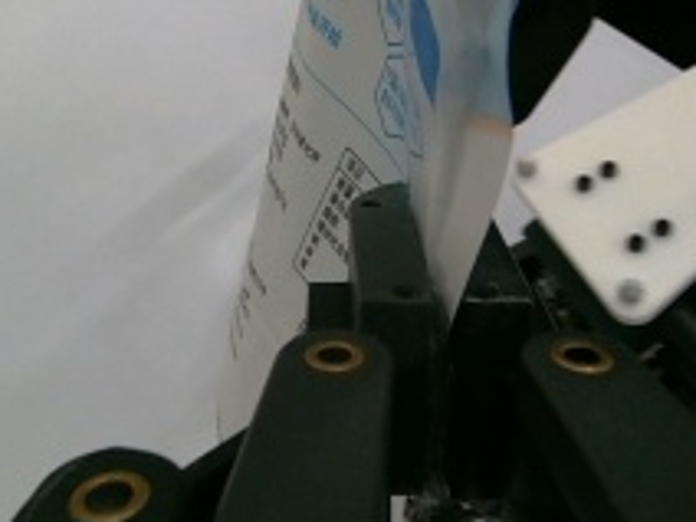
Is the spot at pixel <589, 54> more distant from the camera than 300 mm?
Yep.

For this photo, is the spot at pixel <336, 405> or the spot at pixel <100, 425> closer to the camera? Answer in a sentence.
That's the spot at pixel <336, 405>.

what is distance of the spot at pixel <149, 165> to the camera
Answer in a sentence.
It's about 359 mm away.

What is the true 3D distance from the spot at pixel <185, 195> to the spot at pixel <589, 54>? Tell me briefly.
Just about 339 mm.

